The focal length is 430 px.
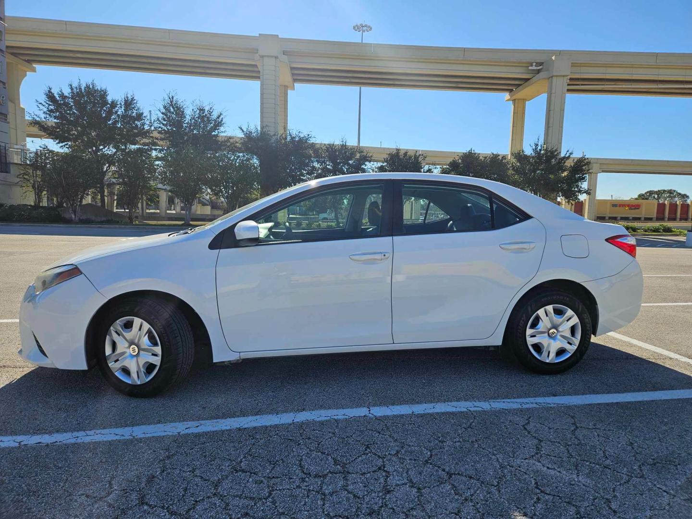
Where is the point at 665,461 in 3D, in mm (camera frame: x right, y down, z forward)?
(1779, 1124, 2402)

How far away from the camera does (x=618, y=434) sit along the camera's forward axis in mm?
2697

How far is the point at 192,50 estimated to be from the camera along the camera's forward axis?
38.5 m

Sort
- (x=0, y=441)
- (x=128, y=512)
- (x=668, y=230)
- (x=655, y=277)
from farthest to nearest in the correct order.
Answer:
1. (x=668, y=230)
2. (x=655, y=277)
3. (x=0, y=441)
4. (x=128, y=512)

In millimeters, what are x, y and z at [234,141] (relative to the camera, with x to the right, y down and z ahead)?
(-9783, -10372, 37812)

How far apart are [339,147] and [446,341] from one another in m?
35.7

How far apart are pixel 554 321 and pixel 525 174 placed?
32.9 m

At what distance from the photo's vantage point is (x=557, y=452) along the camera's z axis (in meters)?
2.49

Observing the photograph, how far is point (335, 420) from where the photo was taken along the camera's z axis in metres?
2.86

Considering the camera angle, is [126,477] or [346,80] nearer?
[126,477]

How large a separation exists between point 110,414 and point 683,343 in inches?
213

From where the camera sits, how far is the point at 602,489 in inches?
85.2

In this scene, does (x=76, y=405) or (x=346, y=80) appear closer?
(x=76, y=405)

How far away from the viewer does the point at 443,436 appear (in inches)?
105

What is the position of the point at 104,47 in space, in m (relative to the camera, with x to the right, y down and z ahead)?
(-21.21, -18.60, 37.94)

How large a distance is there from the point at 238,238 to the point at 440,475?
78.6 inches

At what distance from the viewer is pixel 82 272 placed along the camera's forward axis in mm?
3092

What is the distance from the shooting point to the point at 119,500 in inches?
81.5

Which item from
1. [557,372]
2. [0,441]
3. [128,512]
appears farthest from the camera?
[557,372]

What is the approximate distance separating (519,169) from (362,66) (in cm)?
1747

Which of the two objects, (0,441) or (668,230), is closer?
(0,441)

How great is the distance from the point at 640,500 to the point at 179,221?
46002 mm

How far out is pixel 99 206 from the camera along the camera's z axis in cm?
3634
